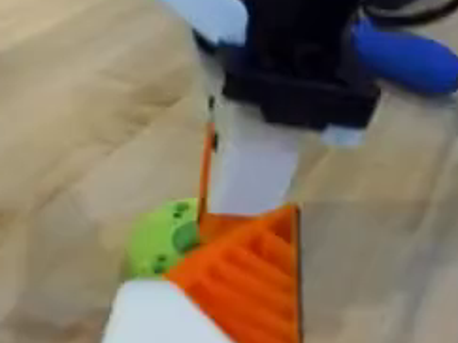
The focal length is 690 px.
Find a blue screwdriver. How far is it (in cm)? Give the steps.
Position in the image: (404, 57)
Opposite edges: (405, 85), (424, 38)
Apparent size = √((424 − 405)² + (85 − 38)²) = 51 px
Actual size ≈ 4.4 cm
Distance = focal length × actual size ÷ apparent size = 690 × 4.4 ÷ 51 = 59.5 cm
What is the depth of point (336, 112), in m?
0.274
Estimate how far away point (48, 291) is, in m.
0.390
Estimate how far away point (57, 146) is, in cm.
50.9
